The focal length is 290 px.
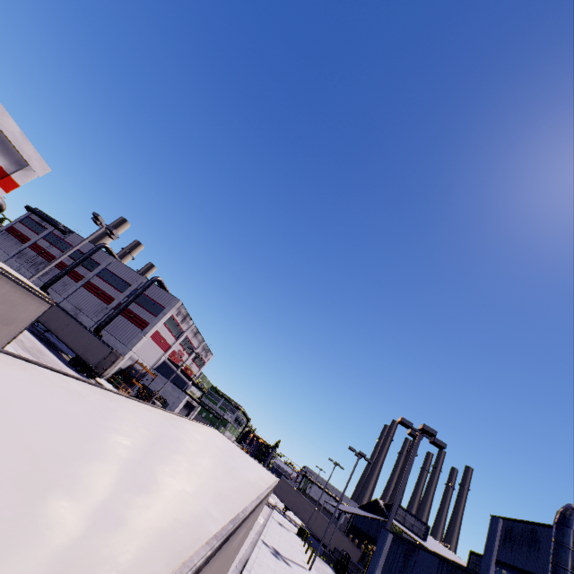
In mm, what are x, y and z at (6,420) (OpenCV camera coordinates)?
(-1766, 839, 1809)

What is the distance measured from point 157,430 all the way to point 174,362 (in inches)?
2006

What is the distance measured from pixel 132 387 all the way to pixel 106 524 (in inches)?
2086

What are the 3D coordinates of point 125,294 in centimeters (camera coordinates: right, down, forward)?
(-2644, 125, 4688)

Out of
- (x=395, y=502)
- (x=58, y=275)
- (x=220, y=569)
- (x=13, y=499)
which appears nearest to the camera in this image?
(x=13, y=499)

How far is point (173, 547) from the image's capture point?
178cm

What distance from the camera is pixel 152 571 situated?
4.80ft

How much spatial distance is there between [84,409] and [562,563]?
2014 centimetres

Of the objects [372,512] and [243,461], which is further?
[372,512]

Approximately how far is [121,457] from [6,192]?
27.6m

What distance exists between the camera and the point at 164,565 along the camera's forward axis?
1.57 metres

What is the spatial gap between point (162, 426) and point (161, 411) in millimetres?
1400

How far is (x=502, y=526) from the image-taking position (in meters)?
18.2

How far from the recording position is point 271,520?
106 ft

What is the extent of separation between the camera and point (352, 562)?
35.1 meters

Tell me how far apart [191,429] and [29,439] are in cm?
519

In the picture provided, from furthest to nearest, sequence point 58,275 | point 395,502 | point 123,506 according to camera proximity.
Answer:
1. point 58,275
2. point 395,502
3. point 123,506

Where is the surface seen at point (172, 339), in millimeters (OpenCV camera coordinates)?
(-19810, 9089, 49719)

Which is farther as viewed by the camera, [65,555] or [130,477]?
[130,477]

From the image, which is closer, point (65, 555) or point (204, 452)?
point (65, 555)

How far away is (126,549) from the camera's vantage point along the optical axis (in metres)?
1.48

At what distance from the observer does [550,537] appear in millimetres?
14891

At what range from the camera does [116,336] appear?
141ft
